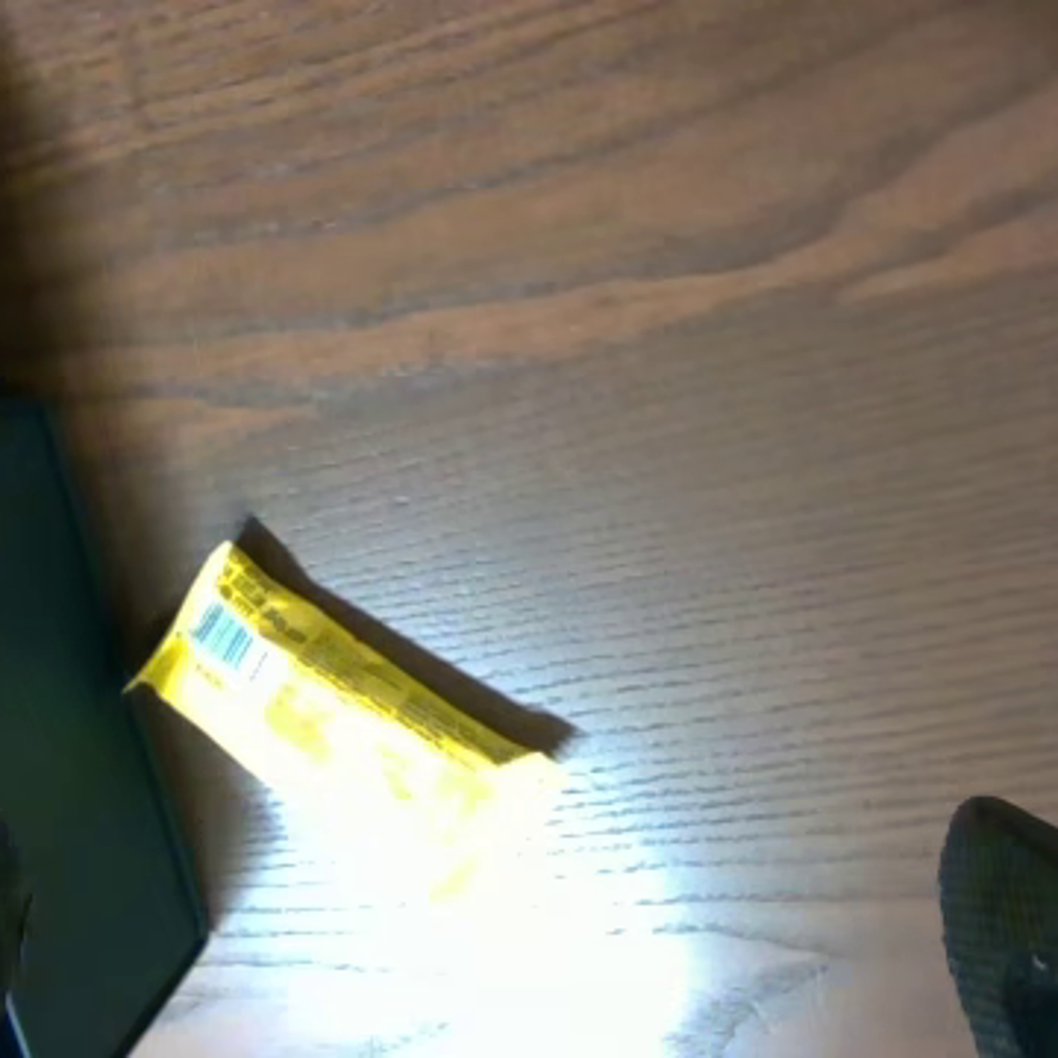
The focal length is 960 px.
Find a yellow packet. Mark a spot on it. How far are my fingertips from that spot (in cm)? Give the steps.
Where the fingertips would meet: at (465, 875), depth ≈ 9.5 cm
Yellow packet: at (368, 750), depth ≈ 26.3 cm
Ahead = object depth - fingertip depth = 26.3 - 9.5 = 16.8 cm
Right of the fingertips ≈ -2.7 cm
Down from the fingertips ≈ 2.7 cm
Total distance = √(ahead² + right² + down²) = √(16.8² + (-2.7)² + 2.7²) = 17.2 cm
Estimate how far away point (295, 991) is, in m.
0.306
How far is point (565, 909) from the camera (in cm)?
28.2
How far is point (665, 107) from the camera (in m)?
0.232
